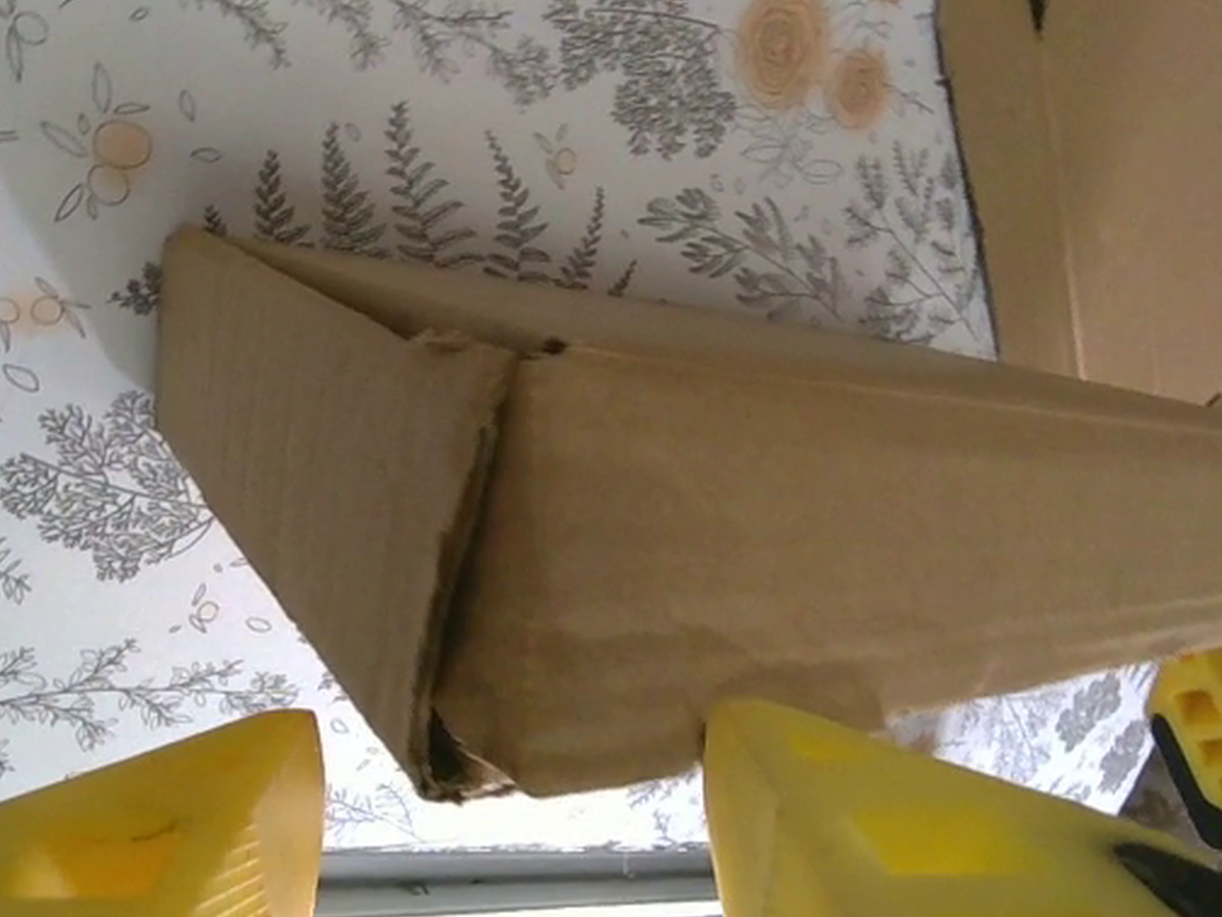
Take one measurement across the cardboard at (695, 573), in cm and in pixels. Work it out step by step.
Real size ~ 21.4 cm
Opposite edges: (207, 497), (1189, 650)
Size in the image = sqrt((1189 - 207)**2 + (650 - 497)**2) = 994 px
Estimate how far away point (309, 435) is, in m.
0.148
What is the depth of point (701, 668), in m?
0.119
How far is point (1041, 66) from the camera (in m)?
0.370
